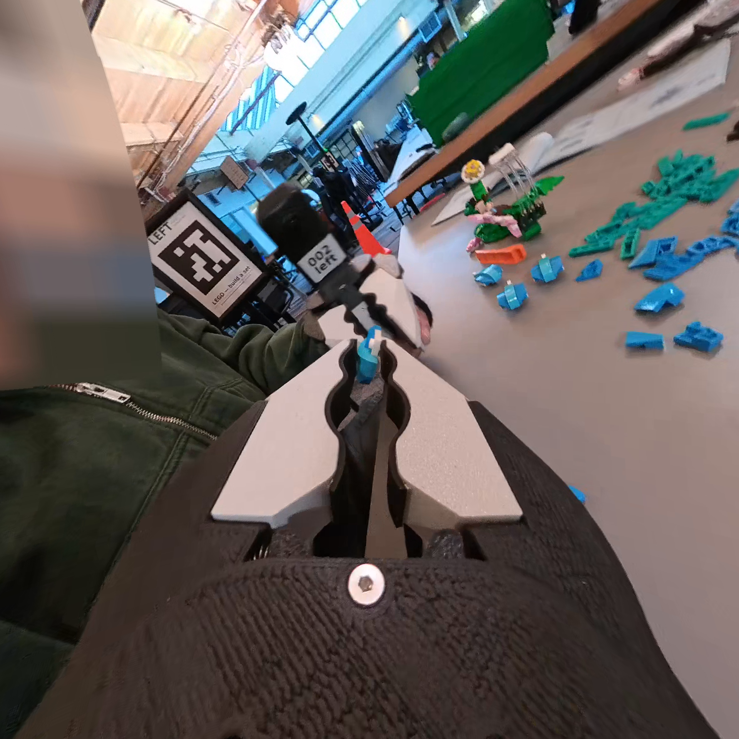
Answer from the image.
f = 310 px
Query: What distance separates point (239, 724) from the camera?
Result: Maybe 3.8 centimeters.
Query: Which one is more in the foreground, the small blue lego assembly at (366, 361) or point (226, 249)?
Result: the small blue lego assembly at (366, 361)
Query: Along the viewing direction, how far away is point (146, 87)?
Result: Depth: 431.2 centimeters.
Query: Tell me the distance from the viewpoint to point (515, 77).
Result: That's 66.6 centimeters.
